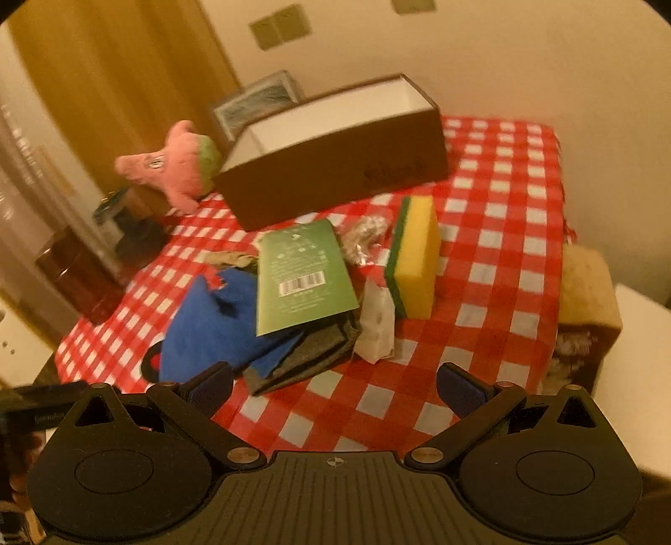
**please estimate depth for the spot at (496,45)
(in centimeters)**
38.4

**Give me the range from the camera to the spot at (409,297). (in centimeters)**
27.4

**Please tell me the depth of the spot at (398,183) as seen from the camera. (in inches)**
17.1

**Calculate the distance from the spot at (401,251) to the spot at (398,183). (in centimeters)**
20.8

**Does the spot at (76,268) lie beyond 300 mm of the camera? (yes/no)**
Yes.

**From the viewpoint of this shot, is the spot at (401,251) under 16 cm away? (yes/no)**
No.

